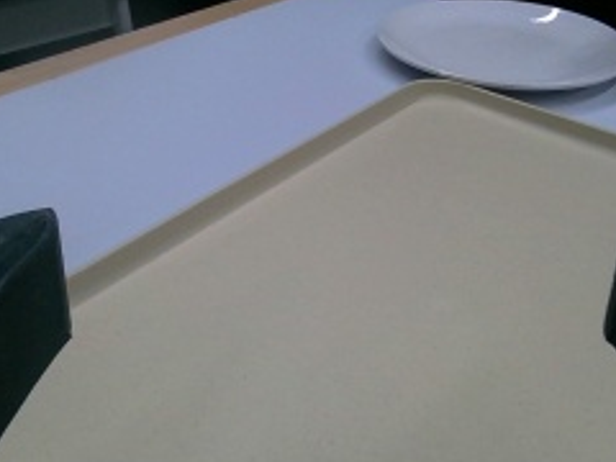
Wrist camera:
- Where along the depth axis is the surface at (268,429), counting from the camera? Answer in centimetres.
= 20.3
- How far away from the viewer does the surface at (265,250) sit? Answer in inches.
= 11.0
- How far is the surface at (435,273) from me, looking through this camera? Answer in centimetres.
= 26.8
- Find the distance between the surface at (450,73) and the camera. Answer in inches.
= 16.1
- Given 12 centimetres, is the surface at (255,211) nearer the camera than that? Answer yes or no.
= no
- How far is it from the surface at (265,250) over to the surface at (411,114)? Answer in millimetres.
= 171
